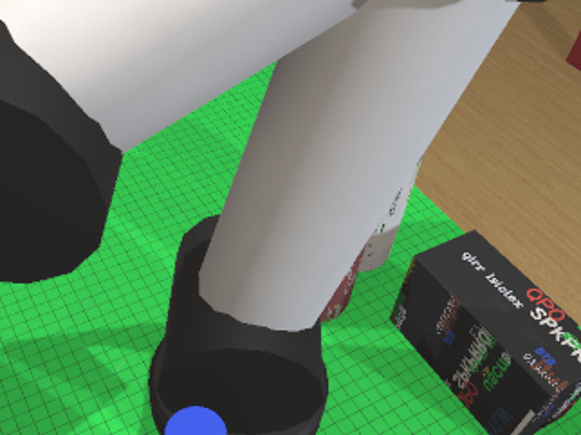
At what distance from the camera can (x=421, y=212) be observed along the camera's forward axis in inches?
25.50

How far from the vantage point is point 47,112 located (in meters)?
0.21

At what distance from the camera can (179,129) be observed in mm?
703

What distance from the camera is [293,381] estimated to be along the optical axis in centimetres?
35.8

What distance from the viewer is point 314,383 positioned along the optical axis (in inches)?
14.16

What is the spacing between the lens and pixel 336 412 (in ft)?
1.56

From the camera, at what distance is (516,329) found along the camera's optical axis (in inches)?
17.73

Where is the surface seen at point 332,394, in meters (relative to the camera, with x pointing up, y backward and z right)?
(-0.136, -0.487, 0.032)

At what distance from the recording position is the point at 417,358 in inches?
20.51

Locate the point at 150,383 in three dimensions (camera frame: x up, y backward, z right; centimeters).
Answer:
(-11.7, -43.8, -9.8)

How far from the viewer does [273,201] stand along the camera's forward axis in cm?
29.6
